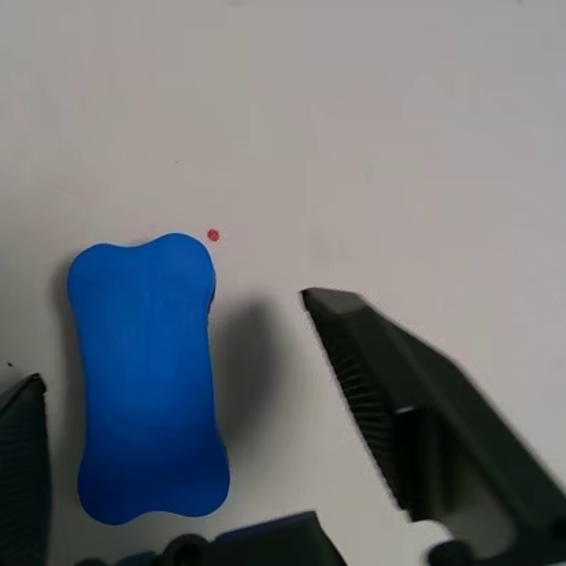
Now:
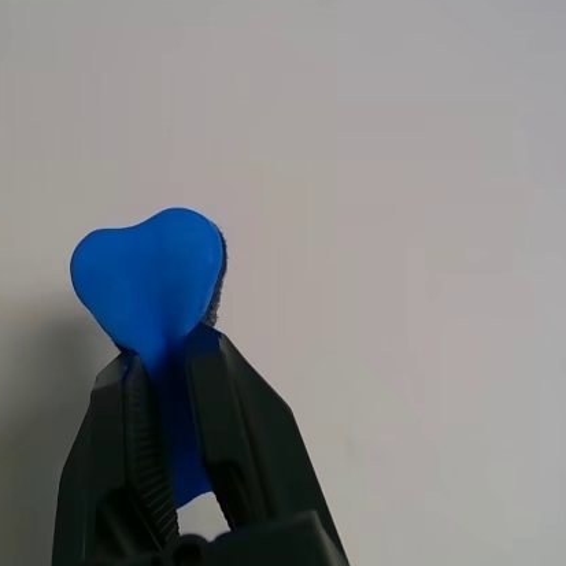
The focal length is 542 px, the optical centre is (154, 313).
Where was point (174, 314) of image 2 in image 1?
moved
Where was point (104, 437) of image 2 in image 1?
on the gripper
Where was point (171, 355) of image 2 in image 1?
moved
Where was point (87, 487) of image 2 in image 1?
on the gripper
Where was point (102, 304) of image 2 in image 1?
moved
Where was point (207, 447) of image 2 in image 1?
on the gripper
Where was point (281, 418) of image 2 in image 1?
on the gripper
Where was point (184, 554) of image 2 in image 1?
on the gripper
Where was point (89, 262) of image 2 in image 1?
moved
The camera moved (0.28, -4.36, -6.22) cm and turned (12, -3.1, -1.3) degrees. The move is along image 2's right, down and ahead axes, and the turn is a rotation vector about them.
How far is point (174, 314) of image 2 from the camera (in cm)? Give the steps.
Match in image 1: it moved, so can't triangulate
Depth ≈ 12.9 cm
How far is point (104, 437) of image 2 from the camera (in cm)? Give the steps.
Match in image 1: it moves with the camera, so can't triangulate
Depth ≈ 10.0 cm
